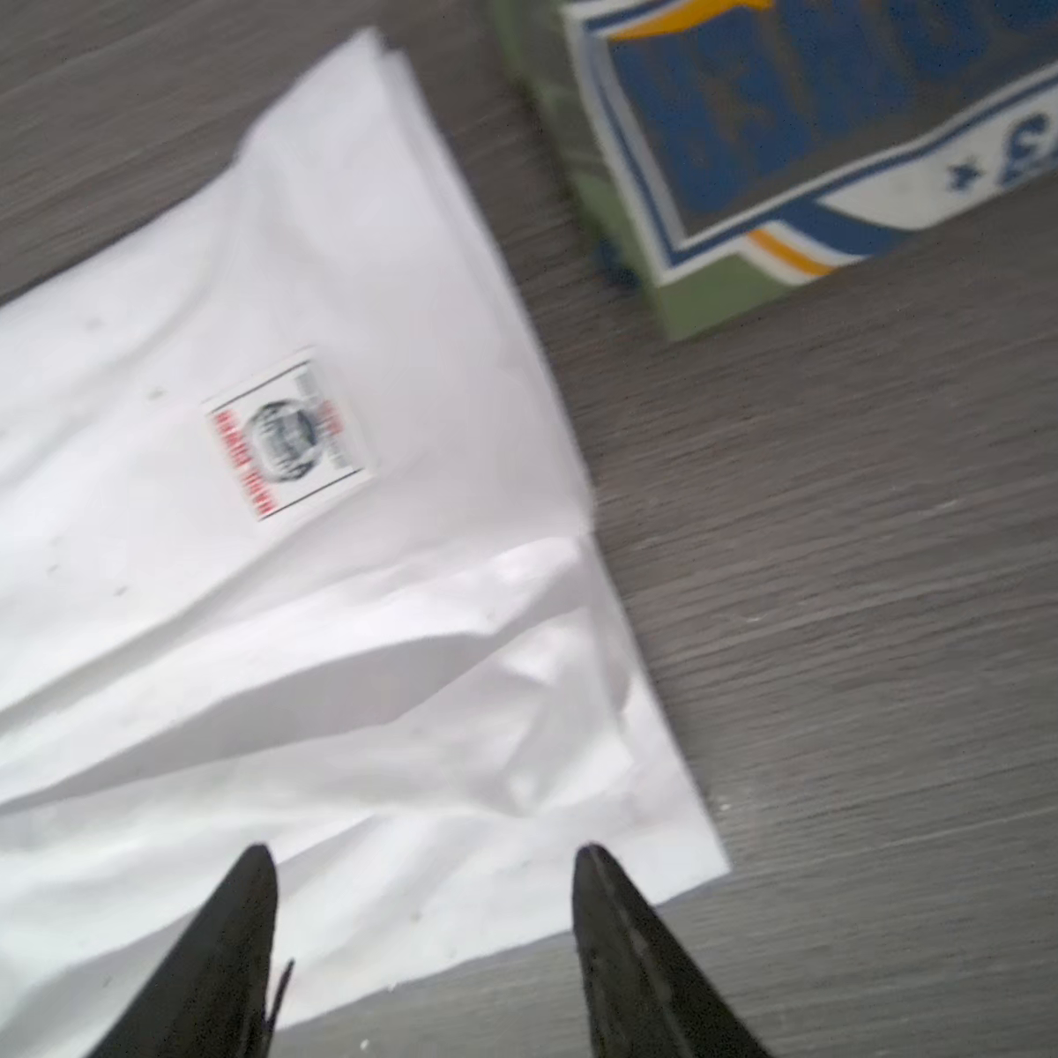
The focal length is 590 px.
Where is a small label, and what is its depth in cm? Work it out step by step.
Position in the image: (287, 435)
Edges: (256, 385), (316, 498)
Size in the image = √((316 − 256)² + (498 − 385)²) = 128 px
Physical size ≈ 3.7 cm
Distance = focal length × physical size ÷ size in the image = 590 × 3.7 ÷ 128 = 17.1 cm
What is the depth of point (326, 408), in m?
0.178
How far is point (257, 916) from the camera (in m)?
0.088
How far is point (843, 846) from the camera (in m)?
0.170
